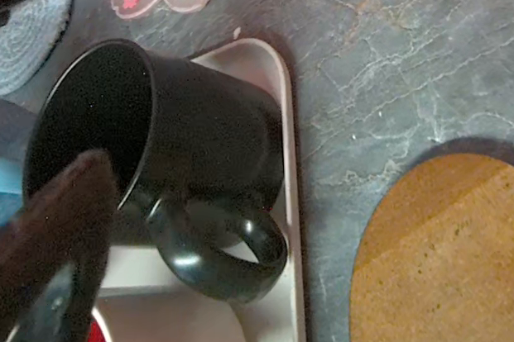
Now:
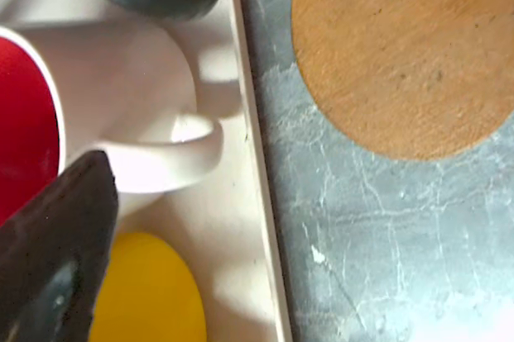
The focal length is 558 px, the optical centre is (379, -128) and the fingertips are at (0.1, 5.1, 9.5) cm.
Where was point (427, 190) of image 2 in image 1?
out of view
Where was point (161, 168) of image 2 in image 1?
out of view
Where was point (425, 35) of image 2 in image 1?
out of view
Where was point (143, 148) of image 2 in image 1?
out of view
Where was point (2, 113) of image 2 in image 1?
out of view
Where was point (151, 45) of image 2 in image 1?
[214, 320]
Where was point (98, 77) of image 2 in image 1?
out of view
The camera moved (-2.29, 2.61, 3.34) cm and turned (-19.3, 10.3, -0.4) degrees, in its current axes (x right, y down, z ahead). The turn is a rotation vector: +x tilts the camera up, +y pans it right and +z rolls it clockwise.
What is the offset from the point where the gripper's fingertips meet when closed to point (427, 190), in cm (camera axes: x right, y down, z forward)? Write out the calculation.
Match in image 1: out of view, so can't triangulate
Depth: about 23.2 cm
Right of the camera: about 2.0 cm
Down from the camera: about 12.4 cm
Offset = (right, down, depth) - fingertips = (2.0, 12.4, 23.2) - (0.1, 5.1, 9.5) = (1.9, 7.3, 13.7) cm
If I closed now, would that point be between the fingertips? no
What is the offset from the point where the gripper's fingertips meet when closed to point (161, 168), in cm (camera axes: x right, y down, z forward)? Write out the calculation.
Match in image 1: out of view, so can't triangulate
Depth: about 19.7 cm
Right of the camera: about -7.7 cm
Down from the camera: about 9.8 cm
Offset = (right, down, depth) - fingertips = (-7.7, 9.8, 19.7) - (0.1, 5.1, 9.5) = (-7.8, 4.7, 10.2) cm
If I closed now, would that point be between the fingertips? no
